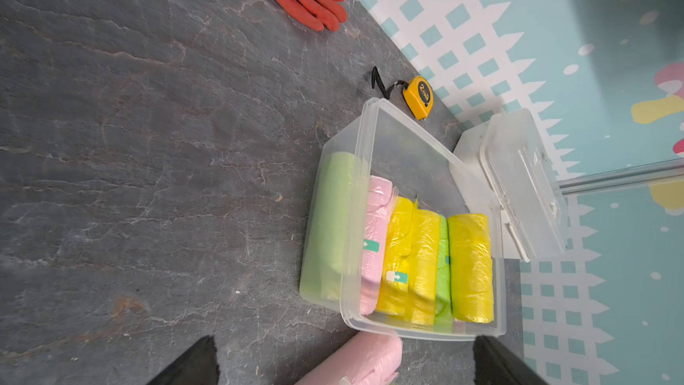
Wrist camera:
Is the teal sticker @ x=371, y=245 or the yellow tape measure located farther from the gripper's fingertips? The yellow tape measure.
which way from the jaws is the yellow roll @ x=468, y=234 in the image, right or left? Right.
Does the yellow tape measure need to move down or up in the image so that it reaches the yellow roll? Down.
